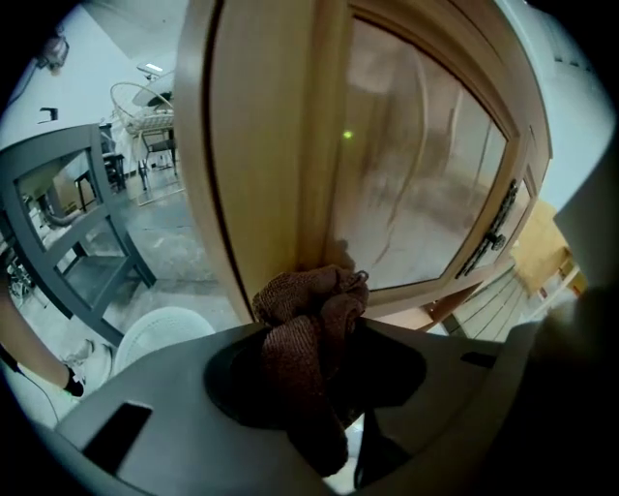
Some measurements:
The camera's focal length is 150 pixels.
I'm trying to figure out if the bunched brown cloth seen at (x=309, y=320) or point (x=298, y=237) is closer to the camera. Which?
the bunched brown cloth seen at (x=309, y=320)
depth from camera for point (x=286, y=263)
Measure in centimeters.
10.3 cm
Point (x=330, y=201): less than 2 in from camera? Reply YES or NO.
NO
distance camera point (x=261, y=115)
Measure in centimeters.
5.7 cm
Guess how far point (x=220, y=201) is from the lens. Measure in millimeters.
77 mm
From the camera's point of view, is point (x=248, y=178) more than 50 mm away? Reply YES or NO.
YES
